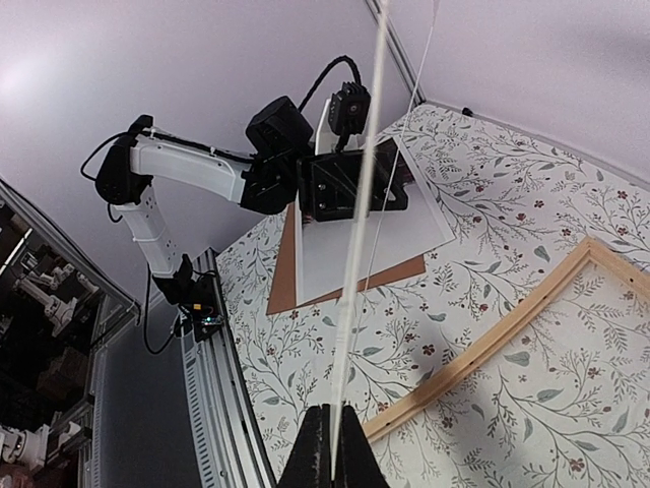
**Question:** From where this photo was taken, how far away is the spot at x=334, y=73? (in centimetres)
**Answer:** 81.8 cm

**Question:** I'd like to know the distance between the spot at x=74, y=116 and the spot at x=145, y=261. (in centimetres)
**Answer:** 43.2 cm

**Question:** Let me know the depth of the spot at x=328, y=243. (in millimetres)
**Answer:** 681 mm

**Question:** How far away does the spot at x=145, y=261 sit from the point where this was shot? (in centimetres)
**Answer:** 86.4 cm

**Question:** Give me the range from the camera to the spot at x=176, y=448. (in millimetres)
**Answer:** 510 mm

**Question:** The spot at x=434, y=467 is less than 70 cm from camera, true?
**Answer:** yes

